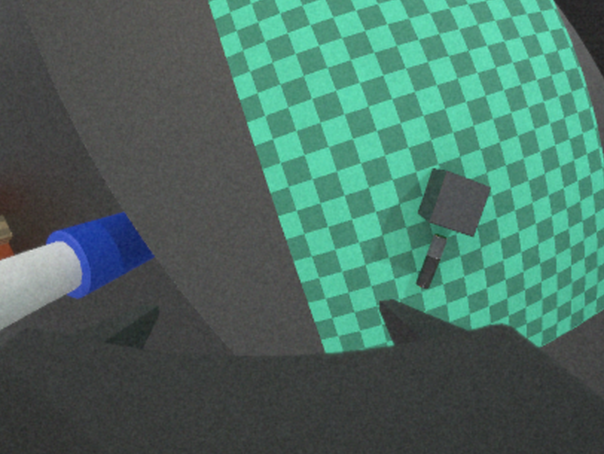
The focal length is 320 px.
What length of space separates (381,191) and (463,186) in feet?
0.25

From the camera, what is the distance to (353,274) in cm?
29.8

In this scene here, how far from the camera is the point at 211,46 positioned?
0.866ft

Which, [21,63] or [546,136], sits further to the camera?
[21,63]

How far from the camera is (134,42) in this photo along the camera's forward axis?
0.27 m

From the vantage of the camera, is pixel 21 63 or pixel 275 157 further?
pixel 21 63

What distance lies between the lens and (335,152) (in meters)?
0.28

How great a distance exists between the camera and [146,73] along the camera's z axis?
277 millimetres

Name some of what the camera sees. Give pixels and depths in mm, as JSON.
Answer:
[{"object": "battery", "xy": [432, 261], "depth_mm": 273}, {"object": "cube", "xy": [454, 201], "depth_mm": 231}]

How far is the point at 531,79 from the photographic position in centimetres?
23.5

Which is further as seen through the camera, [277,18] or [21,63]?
[21,63]

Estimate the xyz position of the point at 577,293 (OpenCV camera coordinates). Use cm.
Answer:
(32.5, 9.5, 27.7)

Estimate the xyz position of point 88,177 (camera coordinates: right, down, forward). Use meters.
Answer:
(-1.030, -0.204, 1.289)

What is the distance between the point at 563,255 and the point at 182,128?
426 mm

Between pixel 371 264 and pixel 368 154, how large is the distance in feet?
0.33

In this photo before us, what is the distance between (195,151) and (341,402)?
27.9cm

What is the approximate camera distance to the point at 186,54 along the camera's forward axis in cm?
26.8

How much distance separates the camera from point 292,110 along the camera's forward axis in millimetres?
270
